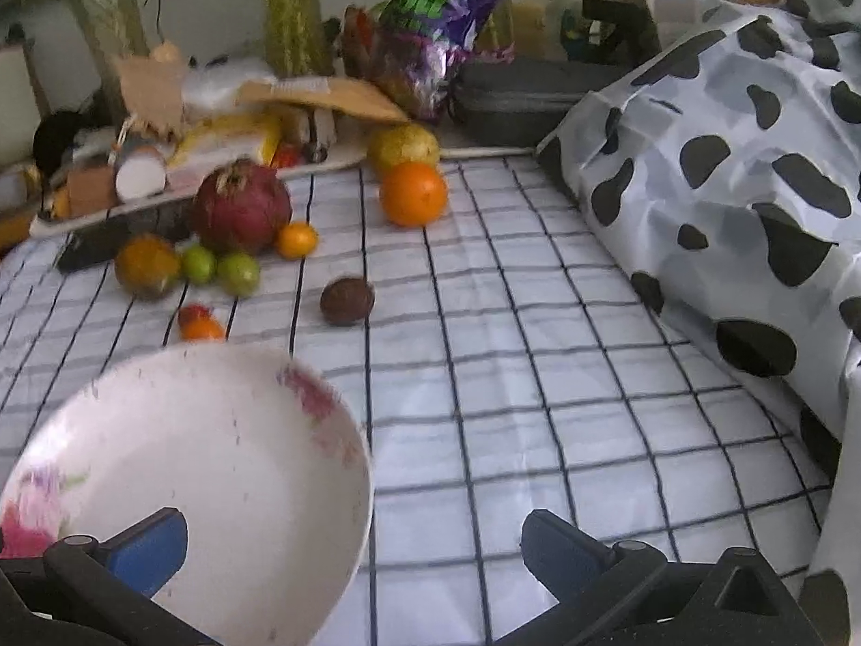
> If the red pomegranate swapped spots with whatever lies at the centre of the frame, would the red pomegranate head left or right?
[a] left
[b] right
b
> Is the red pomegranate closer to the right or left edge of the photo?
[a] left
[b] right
a
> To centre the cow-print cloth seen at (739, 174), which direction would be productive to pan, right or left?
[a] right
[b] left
a
